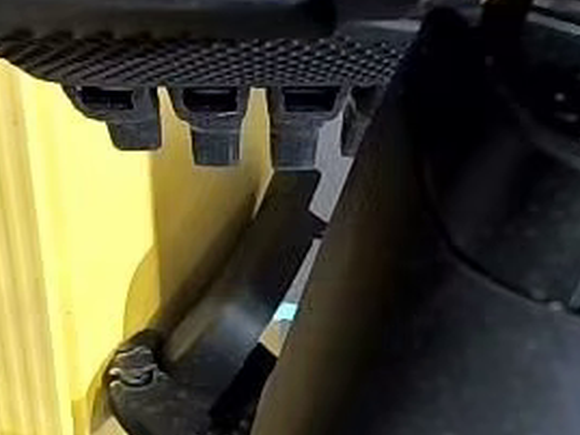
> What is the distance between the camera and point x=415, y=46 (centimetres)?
The camera is 6.2 centimetres from point x=415, y=46.
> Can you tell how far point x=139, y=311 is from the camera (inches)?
16.0 inches or so.
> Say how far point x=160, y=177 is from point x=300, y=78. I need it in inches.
~12.5 inches
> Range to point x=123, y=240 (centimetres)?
I'd estimate 37.4 centimetres.
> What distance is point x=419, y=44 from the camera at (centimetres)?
It's 6.1 centimetres away.
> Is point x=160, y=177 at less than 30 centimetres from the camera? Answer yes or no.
No.
